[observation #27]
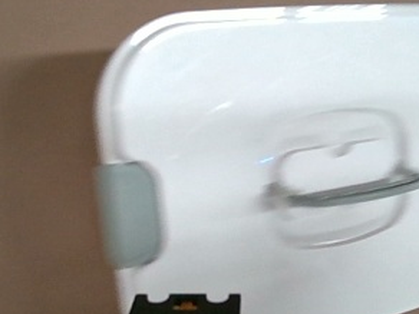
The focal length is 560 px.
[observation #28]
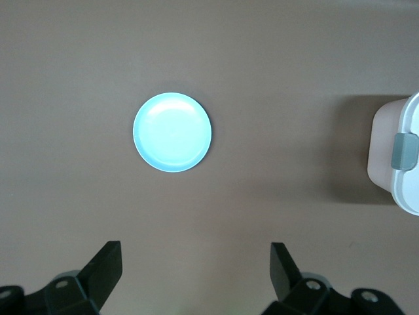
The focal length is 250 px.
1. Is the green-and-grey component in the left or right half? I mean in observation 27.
left
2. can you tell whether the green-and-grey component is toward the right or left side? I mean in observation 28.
right
